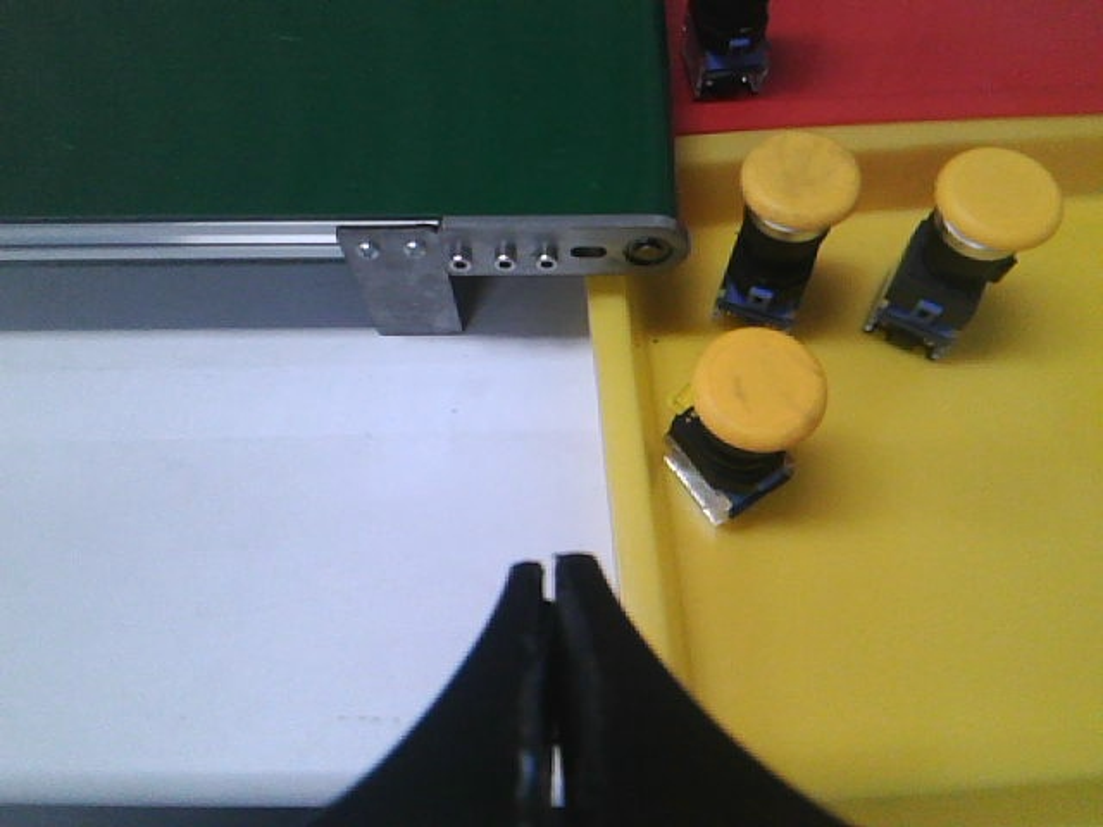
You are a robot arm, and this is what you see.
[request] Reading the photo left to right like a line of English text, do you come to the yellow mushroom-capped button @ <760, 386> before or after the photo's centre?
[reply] after
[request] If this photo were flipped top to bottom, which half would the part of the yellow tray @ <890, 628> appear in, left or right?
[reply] right
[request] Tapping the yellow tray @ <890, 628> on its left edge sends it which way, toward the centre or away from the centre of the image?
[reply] away from the centre
